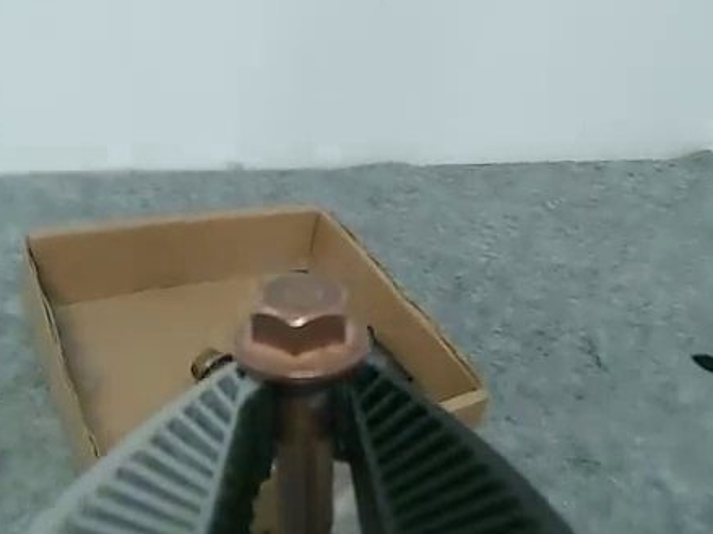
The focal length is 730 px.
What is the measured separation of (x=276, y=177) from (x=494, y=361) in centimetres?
20.5

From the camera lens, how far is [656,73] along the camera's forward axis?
0.644 m

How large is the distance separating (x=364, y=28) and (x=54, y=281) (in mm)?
271

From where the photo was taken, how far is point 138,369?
34.2 centimetres

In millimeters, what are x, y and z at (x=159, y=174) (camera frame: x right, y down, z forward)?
(-128, -60, 478)

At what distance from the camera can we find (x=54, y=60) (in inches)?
17.01

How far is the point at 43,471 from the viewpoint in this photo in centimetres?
28.3

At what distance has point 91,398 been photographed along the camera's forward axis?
0.324 m

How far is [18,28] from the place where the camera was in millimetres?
414

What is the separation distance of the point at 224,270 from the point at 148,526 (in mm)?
320

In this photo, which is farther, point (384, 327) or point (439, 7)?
point (439, 7)

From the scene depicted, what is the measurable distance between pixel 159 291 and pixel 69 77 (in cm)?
15.4

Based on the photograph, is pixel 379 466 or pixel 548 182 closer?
pixel 379 466

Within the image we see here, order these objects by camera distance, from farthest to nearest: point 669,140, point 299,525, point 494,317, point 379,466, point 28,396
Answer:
1. point 669,140
2. point 494,317
3. point 28,396
4. point 299,525
5. point 379,466

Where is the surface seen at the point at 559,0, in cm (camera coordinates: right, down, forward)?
(15.5, -20.3, 55.5)

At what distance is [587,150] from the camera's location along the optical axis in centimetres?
66.7

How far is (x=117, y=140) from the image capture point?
477mm
